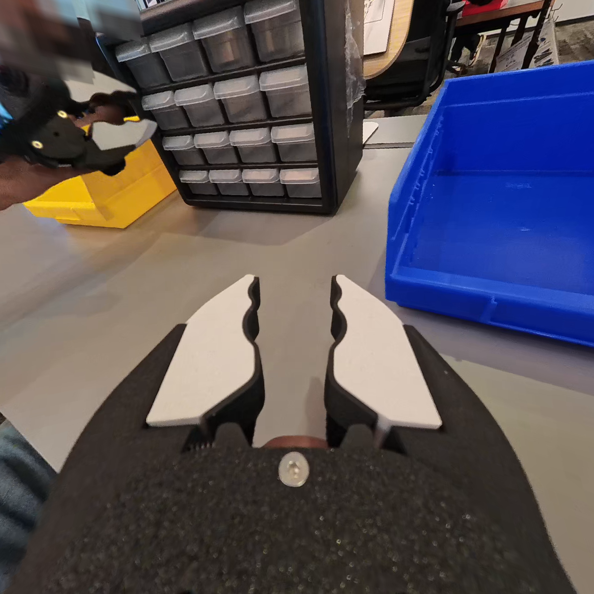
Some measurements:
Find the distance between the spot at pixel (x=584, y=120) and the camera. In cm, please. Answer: Approximately 26.7 cm.
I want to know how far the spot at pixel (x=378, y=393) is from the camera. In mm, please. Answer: Approximately 68 mm.
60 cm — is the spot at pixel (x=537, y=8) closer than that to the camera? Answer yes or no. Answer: No.
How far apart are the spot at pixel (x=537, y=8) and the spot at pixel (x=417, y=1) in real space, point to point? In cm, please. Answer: Approximately 70.4 cm.
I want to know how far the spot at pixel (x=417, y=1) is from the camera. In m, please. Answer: Approximately 1.195 m.
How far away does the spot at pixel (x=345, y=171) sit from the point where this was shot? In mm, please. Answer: Approximately 332 mm.
